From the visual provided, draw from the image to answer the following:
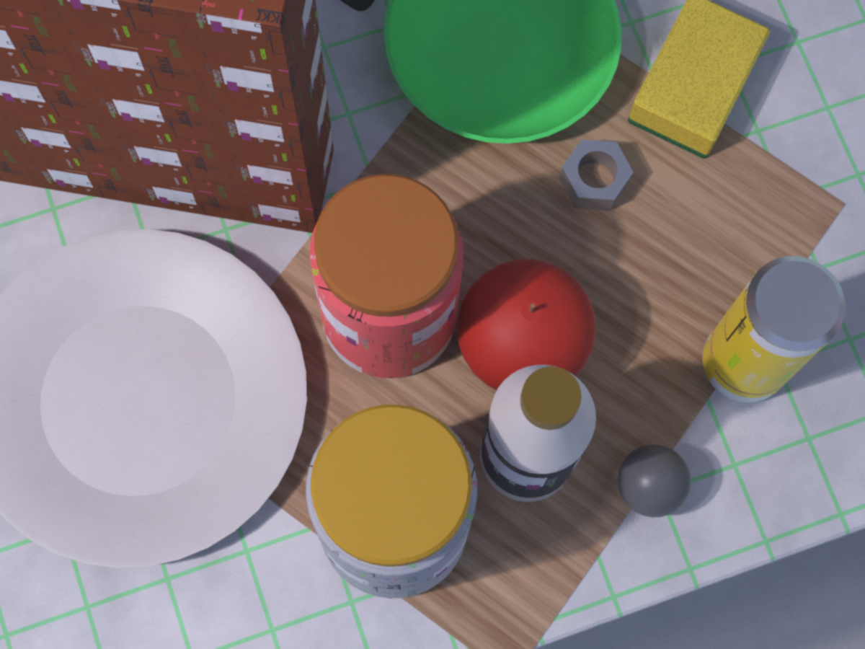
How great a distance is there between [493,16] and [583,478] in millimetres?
307

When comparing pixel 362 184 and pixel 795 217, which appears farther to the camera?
pixel 795 217

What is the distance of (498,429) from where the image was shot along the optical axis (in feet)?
2.648

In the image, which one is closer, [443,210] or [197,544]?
[443,210]

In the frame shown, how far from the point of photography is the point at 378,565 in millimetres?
768

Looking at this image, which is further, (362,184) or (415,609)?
(415,609)

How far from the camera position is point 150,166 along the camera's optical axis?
892 mm

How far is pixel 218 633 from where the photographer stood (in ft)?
2.938

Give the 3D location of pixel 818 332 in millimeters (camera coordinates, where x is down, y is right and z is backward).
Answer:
(4, 204, -809)

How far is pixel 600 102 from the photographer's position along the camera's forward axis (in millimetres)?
987

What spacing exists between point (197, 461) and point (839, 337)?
40.1 centimetres

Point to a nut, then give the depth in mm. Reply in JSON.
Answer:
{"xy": [603, 157], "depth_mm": 964}

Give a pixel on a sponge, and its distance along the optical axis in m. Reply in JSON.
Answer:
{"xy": [698, 76], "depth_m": 0.958}

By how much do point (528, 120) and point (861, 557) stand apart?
1.015m

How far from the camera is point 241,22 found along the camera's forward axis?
0.685 metres

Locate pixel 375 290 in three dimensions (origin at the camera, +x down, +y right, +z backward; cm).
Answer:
(-1.7, -3.0, -79.9)

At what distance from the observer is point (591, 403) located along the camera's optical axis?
0.813 metres

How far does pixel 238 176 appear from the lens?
0.881m

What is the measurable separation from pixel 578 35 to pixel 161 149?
291 millimetres
